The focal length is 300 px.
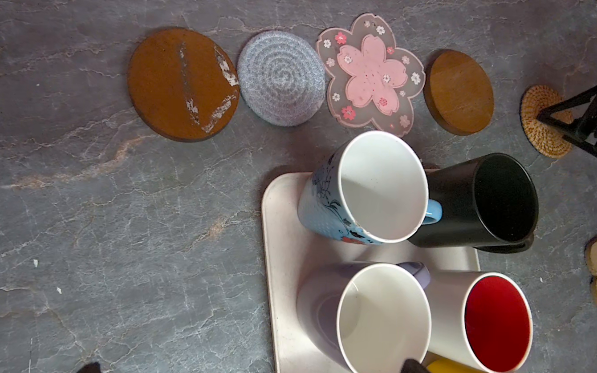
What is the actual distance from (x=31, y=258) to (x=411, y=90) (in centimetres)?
45.3

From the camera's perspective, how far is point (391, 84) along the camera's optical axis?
414 millimetres

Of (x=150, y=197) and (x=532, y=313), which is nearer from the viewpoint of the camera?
(x=150, y=197)

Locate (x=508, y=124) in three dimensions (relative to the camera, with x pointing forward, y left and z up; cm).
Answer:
(49.4, -29.6, 8.0)

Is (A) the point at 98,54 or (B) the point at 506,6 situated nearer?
(A) the point at 98,54

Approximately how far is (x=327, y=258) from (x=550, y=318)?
343 mm

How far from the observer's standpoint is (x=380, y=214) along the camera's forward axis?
0.283m

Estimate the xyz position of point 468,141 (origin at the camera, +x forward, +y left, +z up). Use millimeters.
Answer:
(455, -224, 54)

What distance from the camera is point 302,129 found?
350mm

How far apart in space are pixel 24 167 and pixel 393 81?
0.415 meters

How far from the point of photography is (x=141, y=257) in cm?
25.3

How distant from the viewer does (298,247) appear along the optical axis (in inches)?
12.43

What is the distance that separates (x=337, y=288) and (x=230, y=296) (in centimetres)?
10.5

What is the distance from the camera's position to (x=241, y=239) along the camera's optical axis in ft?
0.970

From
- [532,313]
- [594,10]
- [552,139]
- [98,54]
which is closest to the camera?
[98,54]

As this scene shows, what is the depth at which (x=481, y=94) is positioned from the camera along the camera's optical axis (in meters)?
0.465

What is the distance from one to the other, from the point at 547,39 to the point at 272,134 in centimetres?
51.3

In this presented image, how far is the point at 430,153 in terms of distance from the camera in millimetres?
423

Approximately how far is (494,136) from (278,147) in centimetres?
32.8

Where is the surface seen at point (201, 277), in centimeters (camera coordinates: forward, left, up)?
(27.1, 9.4, -8.1)

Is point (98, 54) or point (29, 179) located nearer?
point (29, 179)

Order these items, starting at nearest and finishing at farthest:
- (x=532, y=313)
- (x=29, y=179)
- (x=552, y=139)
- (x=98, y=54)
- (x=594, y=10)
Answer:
(x=29, y=179)
(x=98, y=54)
(x=532, y=313)
(x=552, y=139)
(x=594, y=10)

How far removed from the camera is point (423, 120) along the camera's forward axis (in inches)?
16.89
